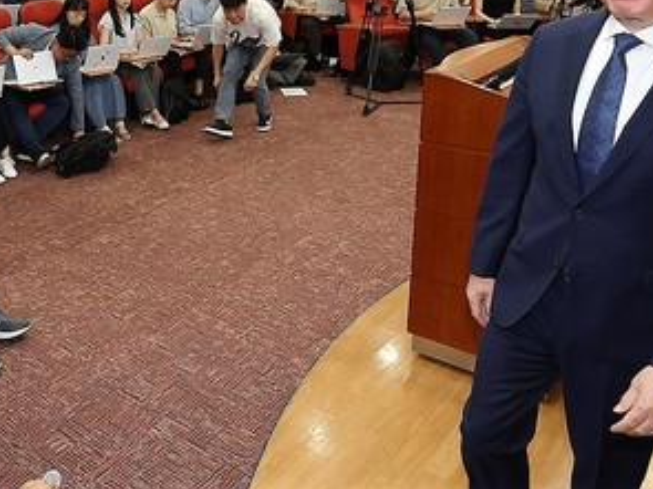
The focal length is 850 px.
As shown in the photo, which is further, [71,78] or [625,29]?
[71,78]

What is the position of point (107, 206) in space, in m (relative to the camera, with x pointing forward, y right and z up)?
(4.49, -1.19, 0.20)

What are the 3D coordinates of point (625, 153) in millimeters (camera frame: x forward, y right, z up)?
(1550, 510, 157)

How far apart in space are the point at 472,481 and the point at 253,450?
2.78 feet

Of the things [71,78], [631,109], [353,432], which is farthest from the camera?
[71,78]

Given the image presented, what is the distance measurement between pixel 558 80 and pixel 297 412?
156 centimetres

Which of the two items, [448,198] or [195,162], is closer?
[448,198]

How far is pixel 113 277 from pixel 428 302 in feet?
4.72

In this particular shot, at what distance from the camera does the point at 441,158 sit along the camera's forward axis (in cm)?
287

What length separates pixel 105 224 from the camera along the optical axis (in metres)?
4.26

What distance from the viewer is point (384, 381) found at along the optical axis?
9.99 feet

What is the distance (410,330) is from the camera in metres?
3.19

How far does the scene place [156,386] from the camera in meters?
2.95

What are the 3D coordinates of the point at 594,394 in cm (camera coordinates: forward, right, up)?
(175, 52, -29)

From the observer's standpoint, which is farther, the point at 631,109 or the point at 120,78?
the point at 120,78

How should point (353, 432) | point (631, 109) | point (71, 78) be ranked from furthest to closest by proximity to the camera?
point (71, 78)
point (353, 432)
point (631, 109)

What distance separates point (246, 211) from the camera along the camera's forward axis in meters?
4.53

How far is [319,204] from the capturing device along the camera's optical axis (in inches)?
184

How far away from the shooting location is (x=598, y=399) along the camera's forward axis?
5.73 feet

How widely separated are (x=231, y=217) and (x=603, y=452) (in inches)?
113

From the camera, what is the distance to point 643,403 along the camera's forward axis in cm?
156

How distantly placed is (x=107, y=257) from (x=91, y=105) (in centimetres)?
195

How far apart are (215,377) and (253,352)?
221 mm
